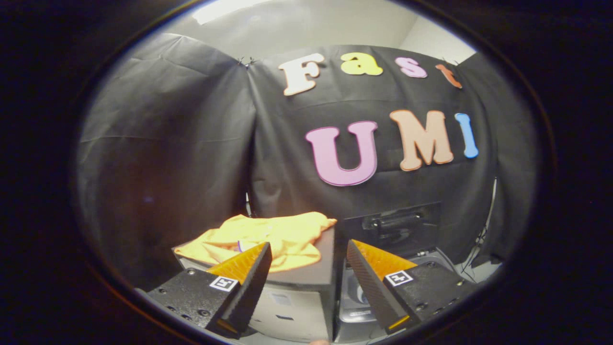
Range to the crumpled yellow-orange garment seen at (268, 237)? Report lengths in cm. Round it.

Somewhere near 33 cm.

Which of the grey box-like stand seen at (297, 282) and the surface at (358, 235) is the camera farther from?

That would be the surface at (358, 235).

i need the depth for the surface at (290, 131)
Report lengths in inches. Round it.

I'd estimate 29 in.

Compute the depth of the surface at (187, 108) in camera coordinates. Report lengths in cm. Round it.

44 cm or so.

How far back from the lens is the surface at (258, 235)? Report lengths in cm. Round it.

Approximately 34 cm.

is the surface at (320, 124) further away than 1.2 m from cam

nope

